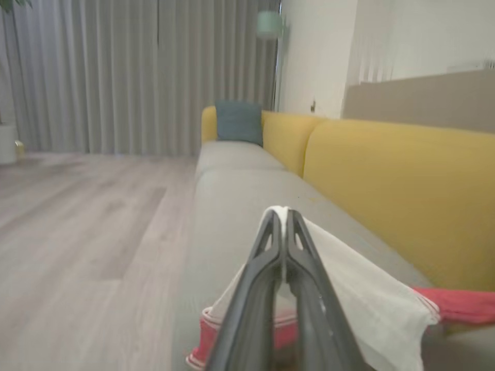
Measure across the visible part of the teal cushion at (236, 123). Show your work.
Physical span ≈ 42.7 cm
Edges: (217, 123), (260, 123)
Apparent span = 260 - 217 = 43 px
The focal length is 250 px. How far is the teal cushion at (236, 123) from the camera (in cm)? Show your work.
Distance = focal length · physical span / apparent span = 250 · 42.7 / 43 = 248.3 cm
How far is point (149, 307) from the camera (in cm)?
86.7
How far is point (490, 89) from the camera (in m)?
0.795
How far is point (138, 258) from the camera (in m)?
1.129
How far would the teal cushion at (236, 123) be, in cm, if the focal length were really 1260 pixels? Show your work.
Distance = focal length · physical span / apparent span = 1260 · 42.7 / 43 = 1251.2 cm
